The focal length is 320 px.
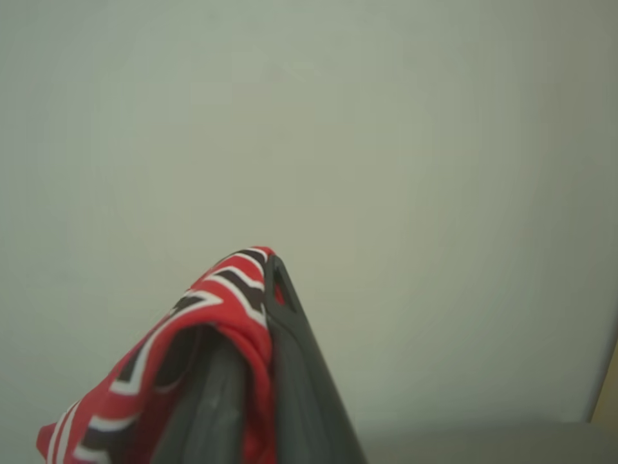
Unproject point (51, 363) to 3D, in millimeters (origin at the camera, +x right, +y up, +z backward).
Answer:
(-457, -232, -483)

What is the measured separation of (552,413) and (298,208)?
900 mm

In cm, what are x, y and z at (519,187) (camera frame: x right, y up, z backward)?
(45.1, 9.3, -71.4)

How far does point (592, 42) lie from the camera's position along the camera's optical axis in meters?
0.702

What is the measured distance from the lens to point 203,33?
19.44 inches

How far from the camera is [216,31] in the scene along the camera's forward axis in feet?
1.635

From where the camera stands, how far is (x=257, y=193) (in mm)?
570

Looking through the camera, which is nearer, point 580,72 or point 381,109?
point 381,109

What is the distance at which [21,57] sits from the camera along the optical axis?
43.2cm

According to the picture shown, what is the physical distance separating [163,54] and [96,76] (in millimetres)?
111

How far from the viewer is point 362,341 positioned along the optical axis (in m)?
0.666

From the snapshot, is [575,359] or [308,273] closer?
[308,273]

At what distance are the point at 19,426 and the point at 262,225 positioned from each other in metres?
0.587

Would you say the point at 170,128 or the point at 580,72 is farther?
the point at 580,72

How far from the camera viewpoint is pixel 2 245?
17.70 inches

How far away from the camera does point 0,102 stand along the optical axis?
16.96 inches

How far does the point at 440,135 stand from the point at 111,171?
60.1 centimetres

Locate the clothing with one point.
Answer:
(232, 302)
